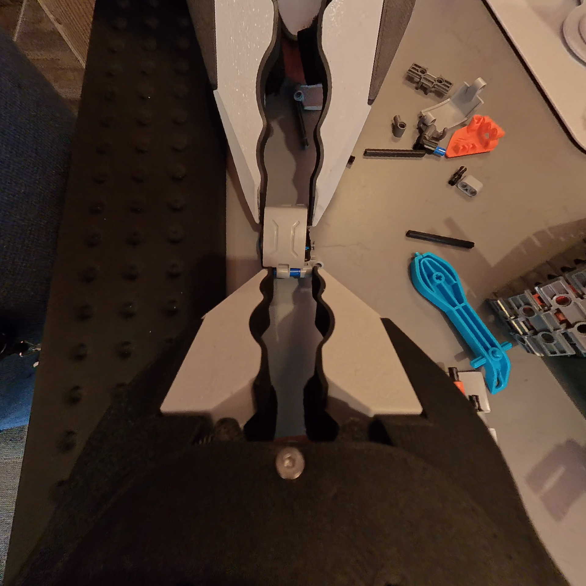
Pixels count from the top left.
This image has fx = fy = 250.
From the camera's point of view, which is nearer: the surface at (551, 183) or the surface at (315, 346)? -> the surface at (315, 346)
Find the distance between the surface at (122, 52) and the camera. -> 17.9 centimeters
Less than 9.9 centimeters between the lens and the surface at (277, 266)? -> no
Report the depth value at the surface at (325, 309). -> 10.0 centimeters
